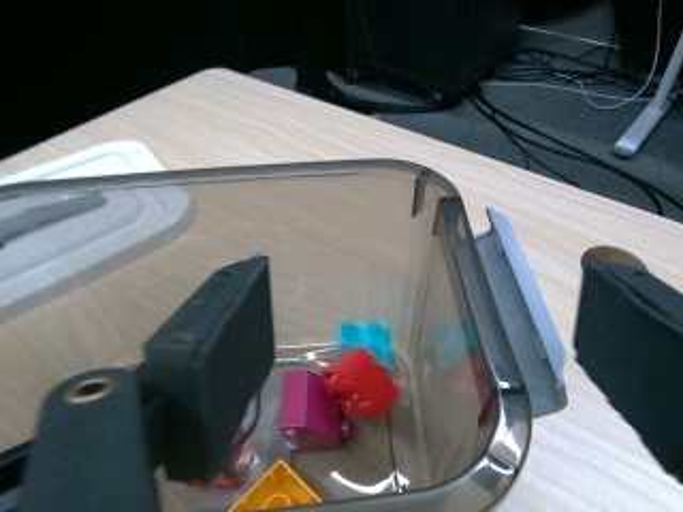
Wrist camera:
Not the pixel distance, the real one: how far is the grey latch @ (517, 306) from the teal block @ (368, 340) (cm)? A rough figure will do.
~12cm

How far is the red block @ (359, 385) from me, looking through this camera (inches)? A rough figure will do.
10in or so.

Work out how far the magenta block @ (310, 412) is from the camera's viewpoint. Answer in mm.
About 238mm.

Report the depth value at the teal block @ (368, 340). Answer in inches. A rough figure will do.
It's roughly 11in from the lens.

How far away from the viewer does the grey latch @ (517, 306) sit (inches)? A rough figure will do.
Looks like 7in.

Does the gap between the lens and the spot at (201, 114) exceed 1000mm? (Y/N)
N

